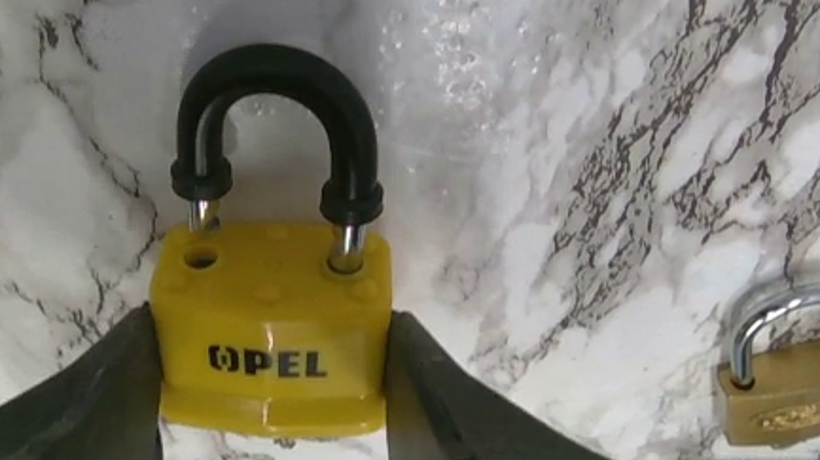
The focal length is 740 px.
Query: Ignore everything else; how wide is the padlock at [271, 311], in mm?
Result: I'd put it at 42 mm.
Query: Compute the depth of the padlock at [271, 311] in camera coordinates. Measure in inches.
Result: Looks like 5.2 in.
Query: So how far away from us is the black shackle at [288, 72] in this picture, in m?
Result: 0.114 m, roughly.
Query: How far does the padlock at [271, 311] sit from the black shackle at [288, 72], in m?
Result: 0.043 m or so.
